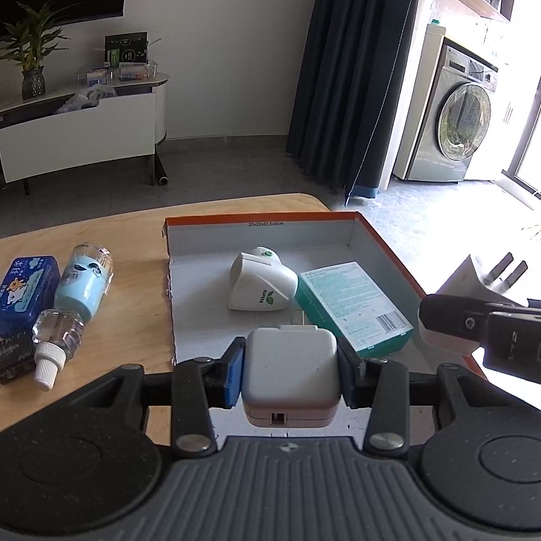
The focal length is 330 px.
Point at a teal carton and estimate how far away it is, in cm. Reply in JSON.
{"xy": [352, 306], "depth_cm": 28.1}
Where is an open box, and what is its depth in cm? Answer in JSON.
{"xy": [384, 251], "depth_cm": 34.5}
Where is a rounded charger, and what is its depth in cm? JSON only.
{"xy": [290, 365], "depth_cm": 12.0}
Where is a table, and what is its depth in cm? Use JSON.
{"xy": [126, 234], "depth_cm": 36.4}
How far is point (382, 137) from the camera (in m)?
1.18
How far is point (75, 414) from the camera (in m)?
0.06
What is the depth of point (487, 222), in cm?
154.7
